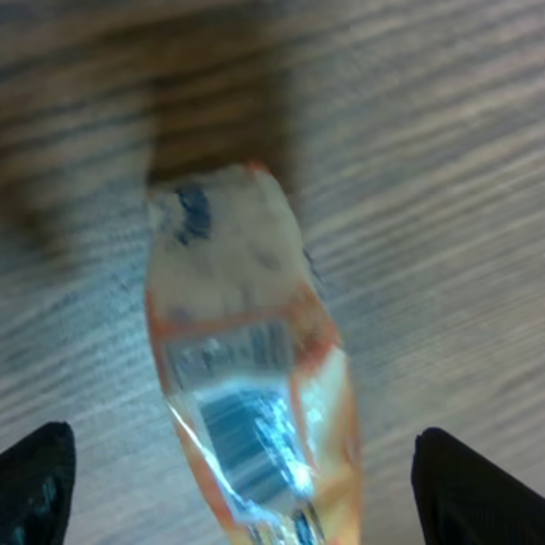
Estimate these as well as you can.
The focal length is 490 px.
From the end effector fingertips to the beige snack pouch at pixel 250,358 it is 0.03 m.
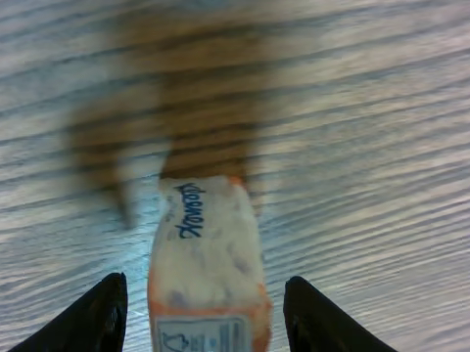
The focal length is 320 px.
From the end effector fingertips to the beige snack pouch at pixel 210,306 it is 0.02 m.
